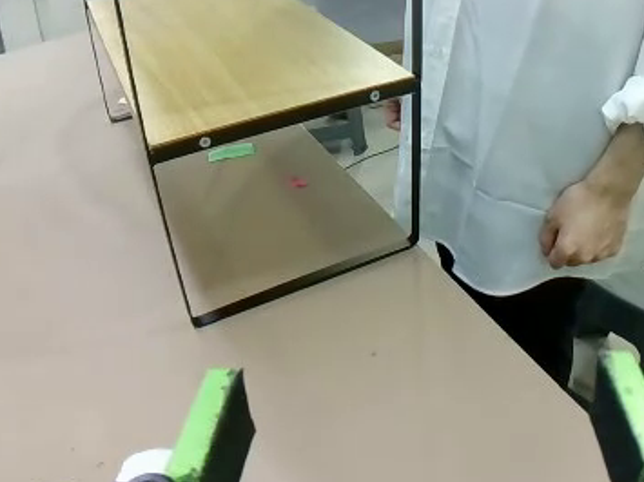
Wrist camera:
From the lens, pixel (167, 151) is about 16.5 in away.
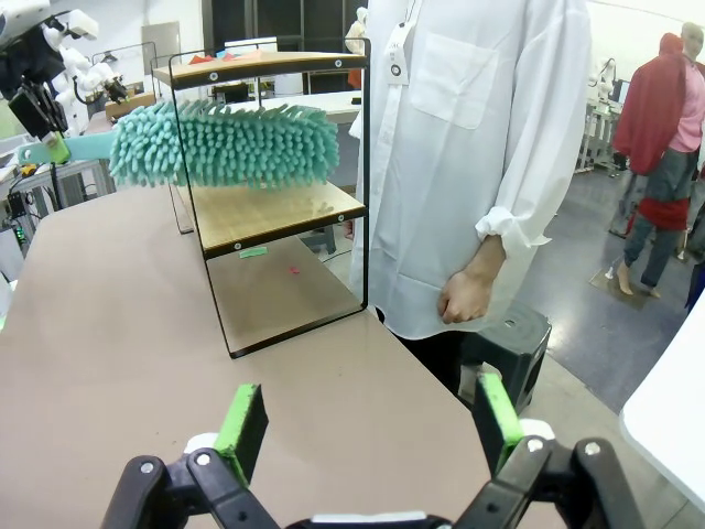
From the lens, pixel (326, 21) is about 263.4 in away.
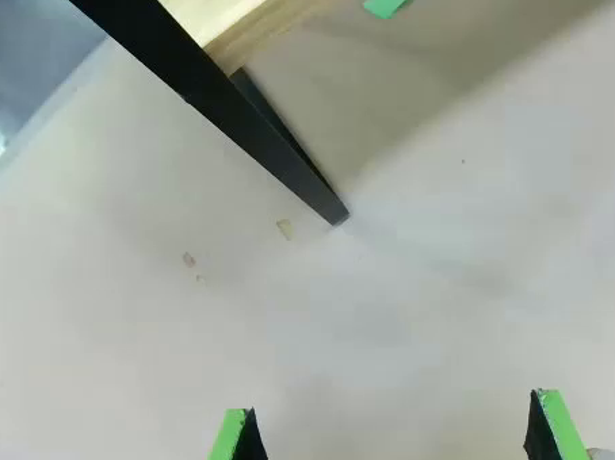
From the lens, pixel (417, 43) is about 10.3 in away.
